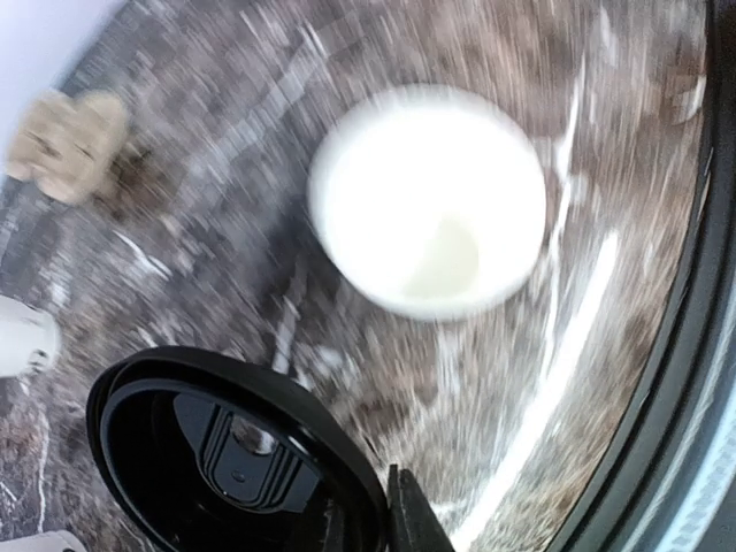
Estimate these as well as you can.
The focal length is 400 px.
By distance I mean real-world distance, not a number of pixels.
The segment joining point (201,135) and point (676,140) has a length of 15.5 inches.
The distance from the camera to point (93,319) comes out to 11.5 inches.
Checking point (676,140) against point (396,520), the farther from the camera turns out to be point (676,140).
